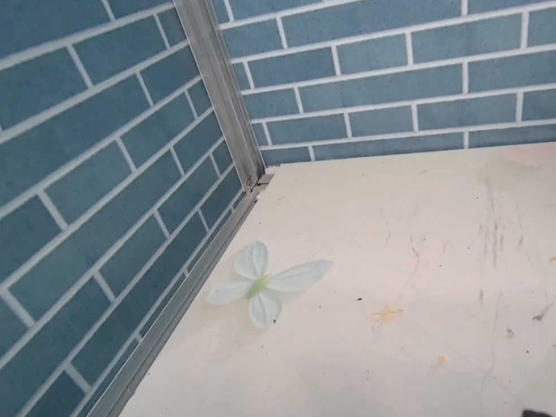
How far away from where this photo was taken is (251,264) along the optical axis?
1.266 ft

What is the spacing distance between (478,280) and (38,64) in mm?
388

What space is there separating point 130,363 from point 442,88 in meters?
0.424

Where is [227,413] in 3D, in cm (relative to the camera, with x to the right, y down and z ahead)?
(-3.1, 12.8, 26.5)

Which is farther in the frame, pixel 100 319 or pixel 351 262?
pixel 100 319

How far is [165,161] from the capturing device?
18.16 inches

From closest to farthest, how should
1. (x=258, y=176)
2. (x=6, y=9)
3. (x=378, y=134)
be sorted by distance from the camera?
(x=6, y=9), (x=378, y=134), (x=258, y=176)

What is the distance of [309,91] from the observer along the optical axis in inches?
20.32

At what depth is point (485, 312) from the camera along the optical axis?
256 millimetres

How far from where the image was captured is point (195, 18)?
0.477m

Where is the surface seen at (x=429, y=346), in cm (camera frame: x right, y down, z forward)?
(10.6, 9.0, 25.1)

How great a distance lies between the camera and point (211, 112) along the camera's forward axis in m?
0.520

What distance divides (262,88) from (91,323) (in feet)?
1.102

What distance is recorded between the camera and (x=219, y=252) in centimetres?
41.9

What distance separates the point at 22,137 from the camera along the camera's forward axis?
330 mm

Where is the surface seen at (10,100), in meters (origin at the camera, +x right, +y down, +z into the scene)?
(-0.197, -0.077, 0.322)

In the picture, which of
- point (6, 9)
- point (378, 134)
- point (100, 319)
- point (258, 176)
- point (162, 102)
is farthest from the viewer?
point (258, 176)

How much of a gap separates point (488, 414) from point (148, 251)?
1.153 ft

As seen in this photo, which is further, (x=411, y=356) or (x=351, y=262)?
(x=351, y=262)

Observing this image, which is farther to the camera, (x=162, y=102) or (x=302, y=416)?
(x=162, y=102)

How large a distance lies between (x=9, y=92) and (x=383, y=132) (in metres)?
0.390

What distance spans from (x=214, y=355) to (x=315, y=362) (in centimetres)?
8.4

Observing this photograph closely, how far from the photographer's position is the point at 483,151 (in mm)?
414
